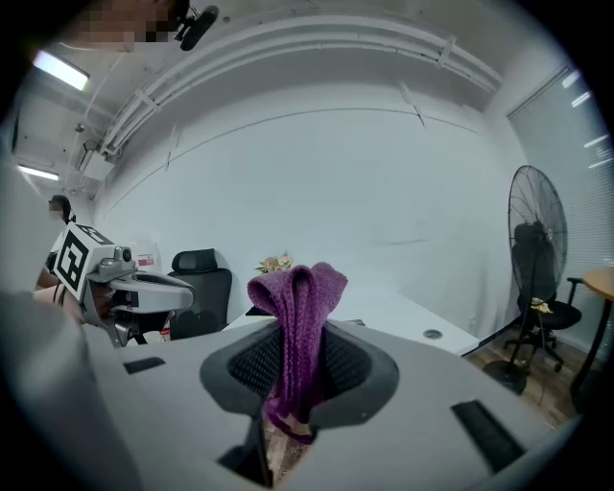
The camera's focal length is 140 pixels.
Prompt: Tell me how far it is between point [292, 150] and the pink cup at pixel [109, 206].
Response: Not found.

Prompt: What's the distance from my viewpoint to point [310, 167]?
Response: Approximately 899 mm.

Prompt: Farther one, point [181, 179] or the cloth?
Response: Point [181, 179].

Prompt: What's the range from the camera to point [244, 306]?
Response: Approximately 932 mm.

